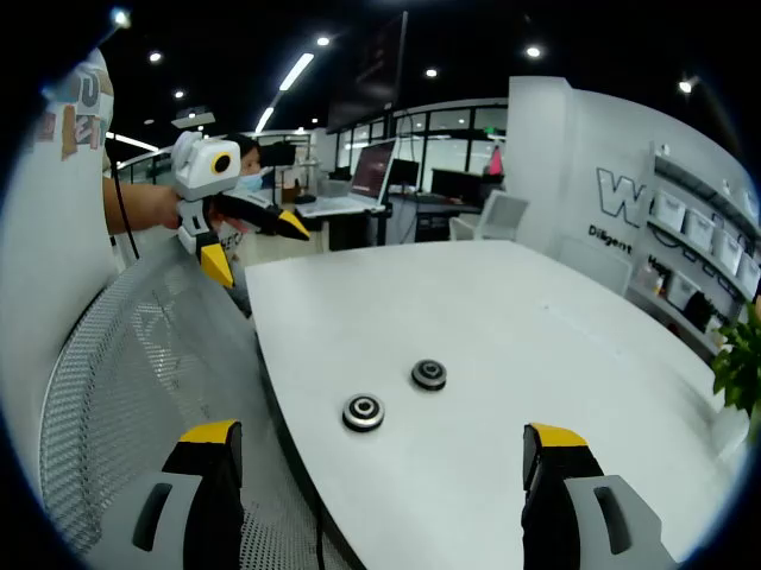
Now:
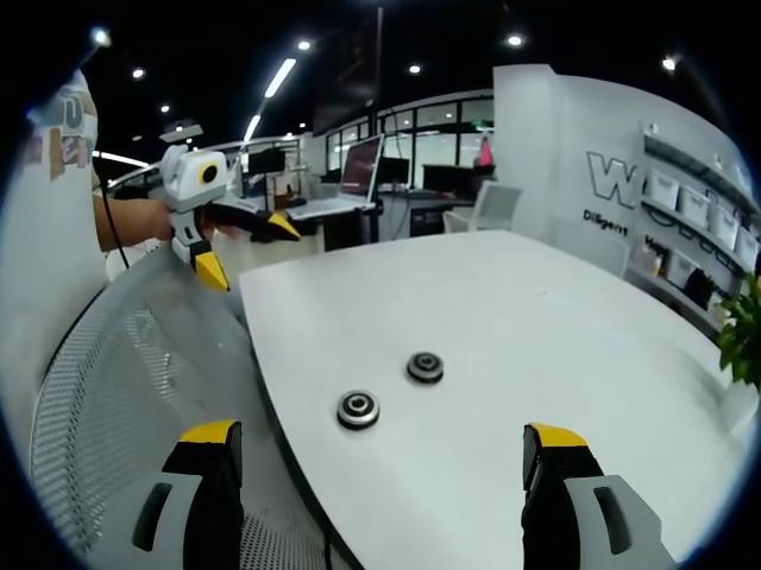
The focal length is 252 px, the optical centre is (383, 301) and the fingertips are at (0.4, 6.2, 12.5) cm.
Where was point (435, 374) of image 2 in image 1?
[439, 382]
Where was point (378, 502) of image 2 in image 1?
[381, 504]
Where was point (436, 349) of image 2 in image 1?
[440, 357]
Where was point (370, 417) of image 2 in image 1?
[375, 420]
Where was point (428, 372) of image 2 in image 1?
[432, 379]
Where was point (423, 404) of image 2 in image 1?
[426, 410]
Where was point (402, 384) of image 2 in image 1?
[406, 389]
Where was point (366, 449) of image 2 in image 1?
[370, 452]
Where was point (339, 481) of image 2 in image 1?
[343, 482]
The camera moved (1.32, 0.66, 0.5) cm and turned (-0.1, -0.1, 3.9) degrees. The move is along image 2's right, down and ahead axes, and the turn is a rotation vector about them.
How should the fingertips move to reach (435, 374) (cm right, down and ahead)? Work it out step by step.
Match in image 1: (439, 382)
Lens distortion: too large to triangulate
Estimated depth: about 27.4 cm
Right of the camera: about 5.9 cm
Down from the camera: about 8.3 cm
Offset = (right, down, depth) - fingertips = (5.9, 8.3, 27.4) - (0.4, 6.2, 12.5) = (5.5, 2.1, 14.9) cm
Is that point where the fingertips would close? no
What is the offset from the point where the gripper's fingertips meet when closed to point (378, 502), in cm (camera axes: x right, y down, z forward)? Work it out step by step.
Match in image 1: (381, 504)
Lens distortion: too large to triangulate
Estimated depth: about 15.8 cm
Right of the camera: about -0.4 cm
Down from the camera: about 16.6 cm
Offset = (right, down, depth) - fingertips = (-0.4, 16.6, 15.8) - (0.4, 6.2, 12.5) = (-0.8, 10.4, 3.3) cm
Is that point where the fingertips would close? no
